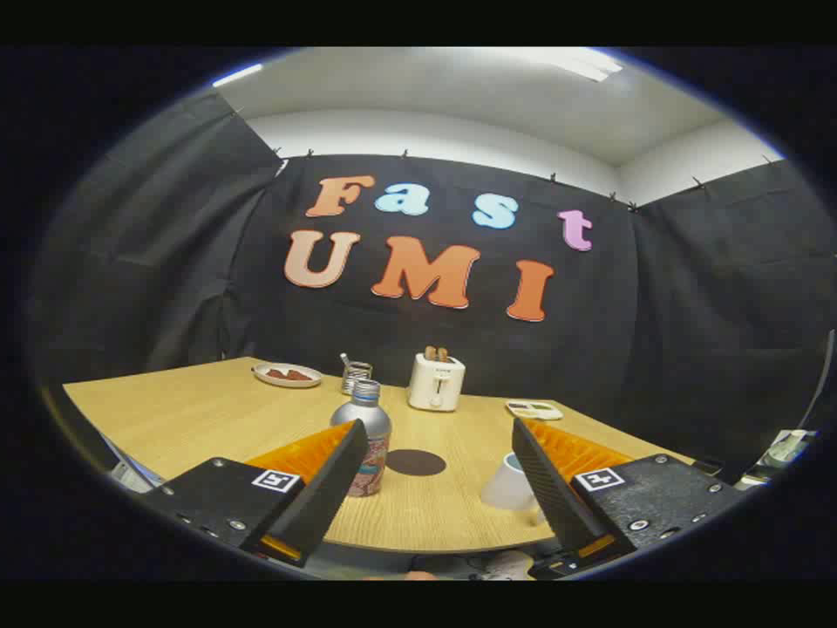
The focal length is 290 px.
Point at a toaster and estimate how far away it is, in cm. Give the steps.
Pixel: (436, 381)
Edges: (411, 377), (460, 388)
Apparent span = √((460 − 411)² + (388 − 377)²) = 50 px
Actual span ≈ 12.7 cm
Depth = focal length × actual span ÷ apparent span = 290 × 12.7 ÷ 50 = 73.7 cm
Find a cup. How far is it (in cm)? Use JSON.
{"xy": [508, 482], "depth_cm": 27.2}
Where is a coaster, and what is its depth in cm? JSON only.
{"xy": [416, 462], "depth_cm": 38.9}
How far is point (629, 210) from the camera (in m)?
1.01
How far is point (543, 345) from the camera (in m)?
0.97
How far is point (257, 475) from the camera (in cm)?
6.8
